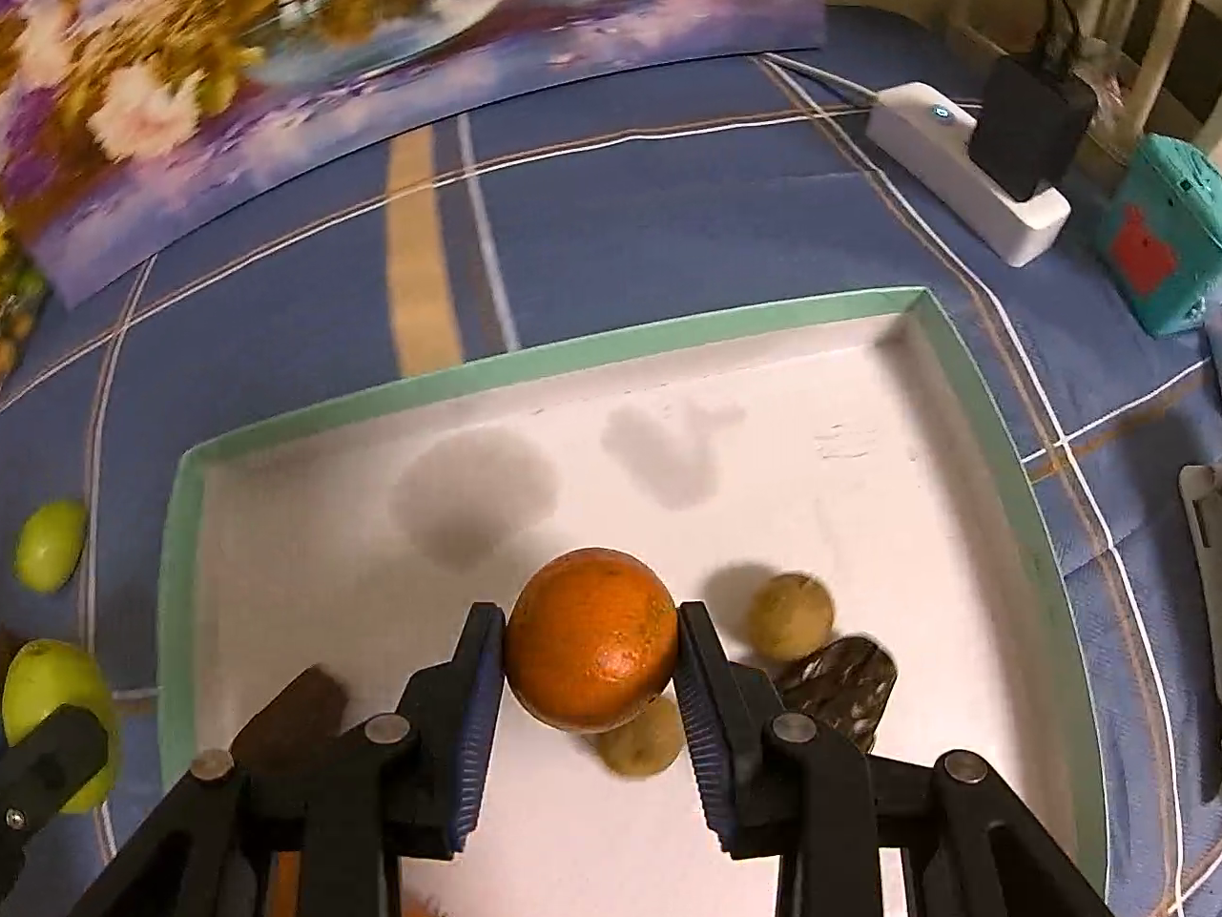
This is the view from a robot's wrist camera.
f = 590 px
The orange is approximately 3.2 cm in width.
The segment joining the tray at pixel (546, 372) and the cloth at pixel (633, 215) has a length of 9.9 cm.
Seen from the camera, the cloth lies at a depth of 24.1 cm.
